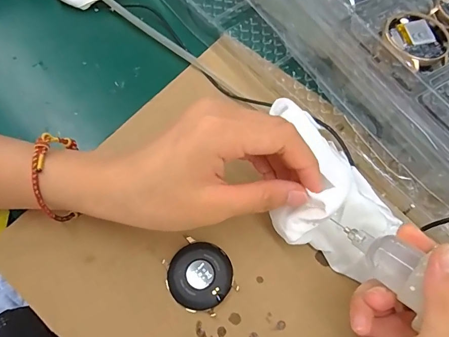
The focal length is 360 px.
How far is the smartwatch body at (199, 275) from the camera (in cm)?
24.5
